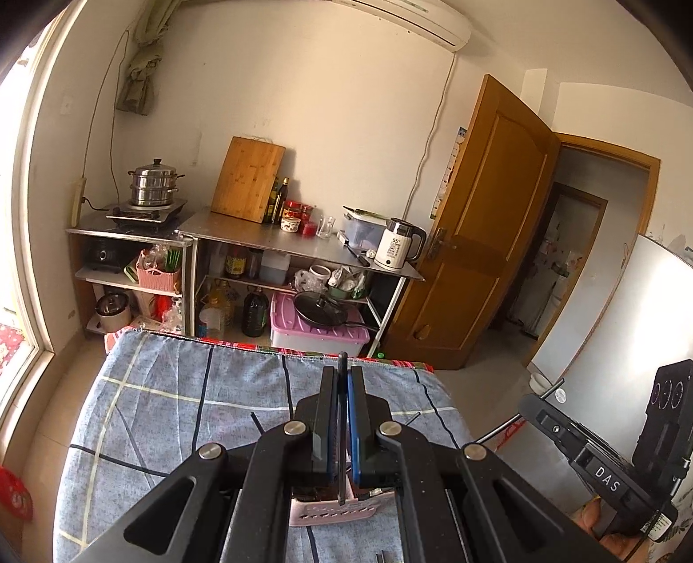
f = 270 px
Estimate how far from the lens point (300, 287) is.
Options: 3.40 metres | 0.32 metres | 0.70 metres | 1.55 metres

1.55 metres

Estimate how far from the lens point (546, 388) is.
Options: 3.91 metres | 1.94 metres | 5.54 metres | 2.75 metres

1.94 metres

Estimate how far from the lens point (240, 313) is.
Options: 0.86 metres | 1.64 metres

1.64 metres

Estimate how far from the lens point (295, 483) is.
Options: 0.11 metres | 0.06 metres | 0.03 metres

0.06 metres

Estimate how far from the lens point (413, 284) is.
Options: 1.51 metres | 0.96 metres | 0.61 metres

1.51 metres

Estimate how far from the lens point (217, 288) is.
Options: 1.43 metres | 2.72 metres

1.43 metres

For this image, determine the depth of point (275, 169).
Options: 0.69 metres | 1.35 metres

1.35 metres

